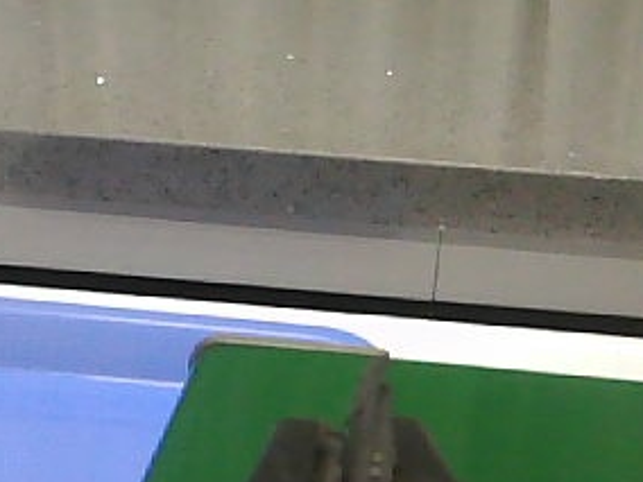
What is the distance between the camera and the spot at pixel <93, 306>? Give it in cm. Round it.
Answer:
It's about 56 cm away.
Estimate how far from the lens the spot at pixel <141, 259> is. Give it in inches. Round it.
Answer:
Approximately 26 in.
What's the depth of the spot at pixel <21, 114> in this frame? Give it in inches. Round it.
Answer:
The depth is 25 in.
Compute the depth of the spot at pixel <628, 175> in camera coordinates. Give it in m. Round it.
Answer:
Roughly 0.60 m from the viewpoint.
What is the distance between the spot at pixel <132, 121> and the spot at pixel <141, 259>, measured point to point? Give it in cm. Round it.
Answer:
8 cm
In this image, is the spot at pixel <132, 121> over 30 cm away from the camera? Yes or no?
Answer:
Yes.
